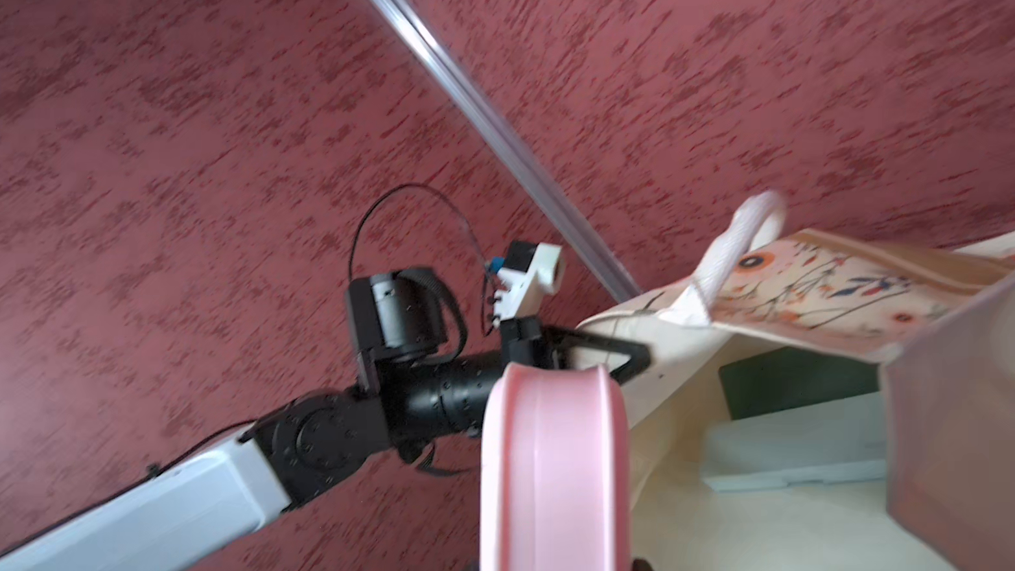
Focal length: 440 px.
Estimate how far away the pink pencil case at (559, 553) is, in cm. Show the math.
Physical size: about 2.7 cm
Opposite edges: (479, 553), (629, 553)
Size in the image = 629 - 479 = 150 px
Depth = focal length * physical size / size in the image = 440 * 2.7 / 150 = 7.9 cm
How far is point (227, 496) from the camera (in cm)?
26.7
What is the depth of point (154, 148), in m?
0.536
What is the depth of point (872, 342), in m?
0.186
